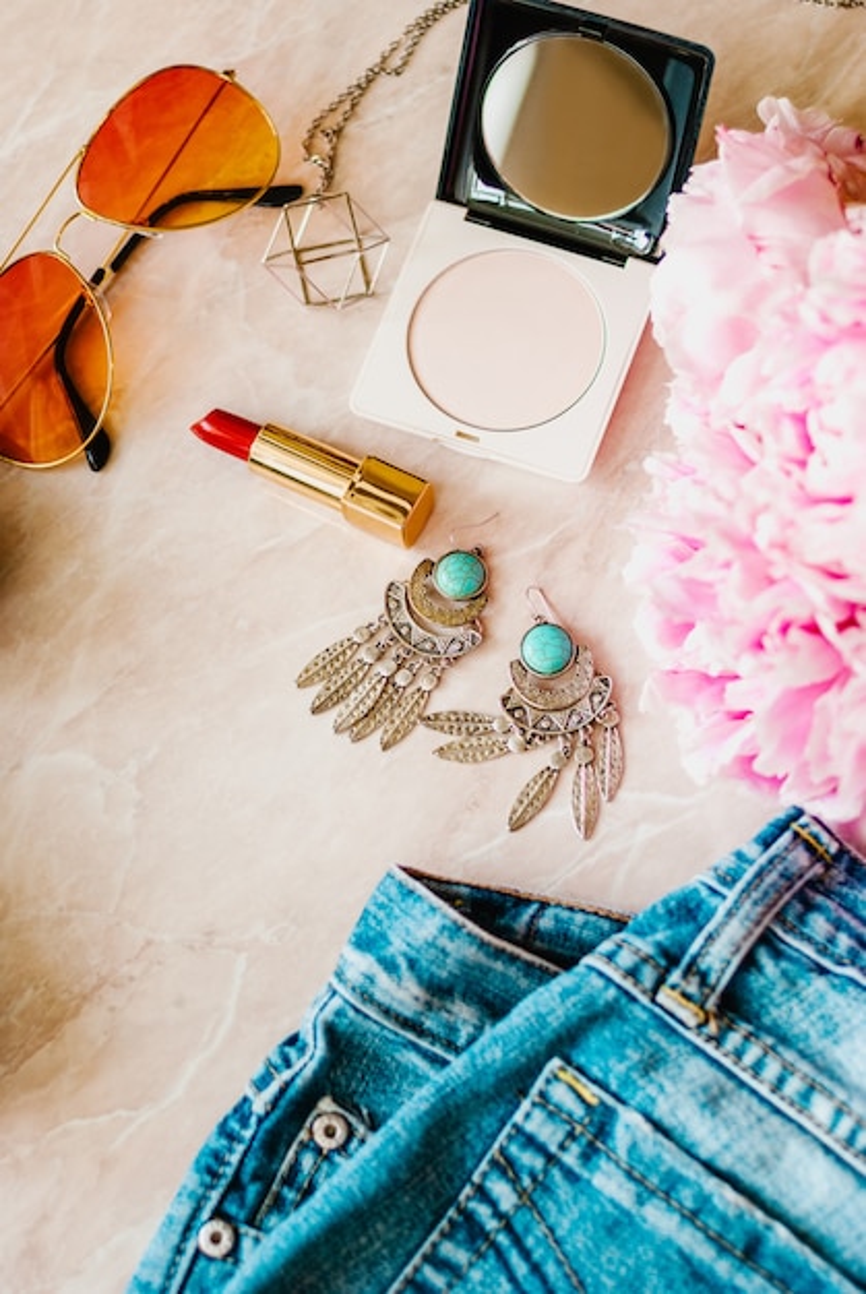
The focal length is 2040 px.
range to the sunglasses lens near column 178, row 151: 0.598 m.
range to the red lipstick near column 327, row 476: 0.570 m.
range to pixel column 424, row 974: 0.534 m.
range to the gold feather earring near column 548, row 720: 0.568 m.
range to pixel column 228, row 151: 0.597 m.
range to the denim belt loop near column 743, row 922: 0.512 m.
